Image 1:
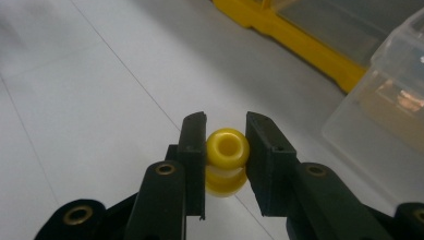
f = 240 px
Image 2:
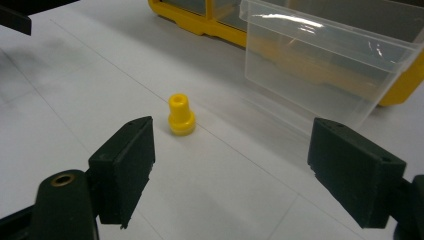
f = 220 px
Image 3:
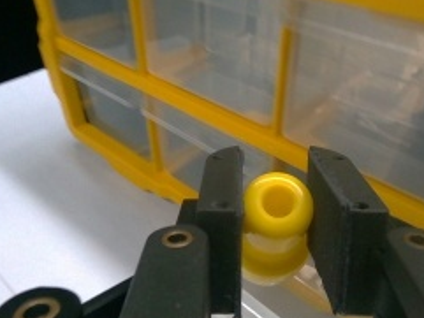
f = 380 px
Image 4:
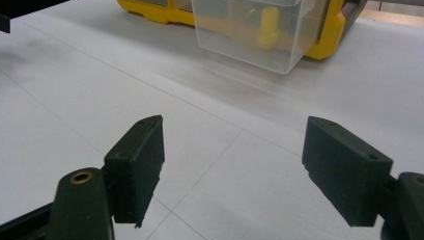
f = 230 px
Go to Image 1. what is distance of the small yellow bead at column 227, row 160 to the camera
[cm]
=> approximately 8.6 cm
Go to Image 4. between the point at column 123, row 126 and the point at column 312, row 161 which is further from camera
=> the point at column 123, row 126
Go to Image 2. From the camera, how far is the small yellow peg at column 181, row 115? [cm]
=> approximately 19.6 cm
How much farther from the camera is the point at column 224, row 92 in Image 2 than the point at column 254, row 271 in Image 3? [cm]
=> 15.6 cm
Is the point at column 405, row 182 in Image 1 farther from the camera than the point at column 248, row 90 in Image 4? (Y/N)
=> N
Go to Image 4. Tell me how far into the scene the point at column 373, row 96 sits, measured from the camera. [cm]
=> approximately 22.5 cm
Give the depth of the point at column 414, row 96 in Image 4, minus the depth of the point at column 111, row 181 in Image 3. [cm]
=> -16.0 cm
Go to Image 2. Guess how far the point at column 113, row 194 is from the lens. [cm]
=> approximately 6.6 cm
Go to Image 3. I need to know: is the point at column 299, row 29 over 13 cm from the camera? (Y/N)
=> Y
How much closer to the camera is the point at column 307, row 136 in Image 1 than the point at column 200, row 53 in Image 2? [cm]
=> 12.4 cm
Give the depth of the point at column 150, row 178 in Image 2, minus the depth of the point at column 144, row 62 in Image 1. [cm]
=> -3.6 cm
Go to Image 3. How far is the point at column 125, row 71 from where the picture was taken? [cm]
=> approximately 29.9 cm
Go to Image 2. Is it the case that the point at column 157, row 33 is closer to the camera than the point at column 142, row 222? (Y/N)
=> N
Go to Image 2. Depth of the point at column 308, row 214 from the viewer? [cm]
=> approximately 16.1 cm
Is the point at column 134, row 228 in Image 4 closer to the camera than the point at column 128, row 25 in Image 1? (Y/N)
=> Y
